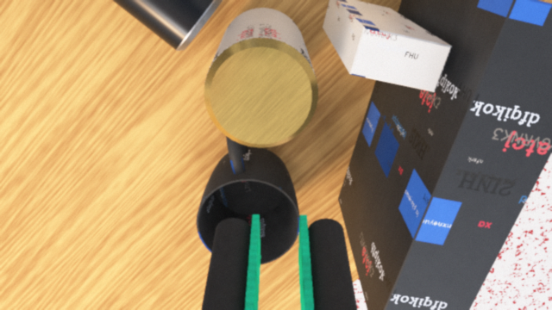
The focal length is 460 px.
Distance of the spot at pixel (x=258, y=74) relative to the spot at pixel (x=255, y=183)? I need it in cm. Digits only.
17.9
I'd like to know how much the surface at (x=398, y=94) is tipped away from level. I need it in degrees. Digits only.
90
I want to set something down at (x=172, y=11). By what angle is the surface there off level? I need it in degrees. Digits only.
1
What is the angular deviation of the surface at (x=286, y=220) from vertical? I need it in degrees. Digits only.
4
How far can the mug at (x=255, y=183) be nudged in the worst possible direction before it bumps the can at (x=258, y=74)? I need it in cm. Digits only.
1.5
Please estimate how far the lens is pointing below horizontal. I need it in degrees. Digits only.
64
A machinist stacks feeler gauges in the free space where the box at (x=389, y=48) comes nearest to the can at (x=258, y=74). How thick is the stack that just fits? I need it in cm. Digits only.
1.7
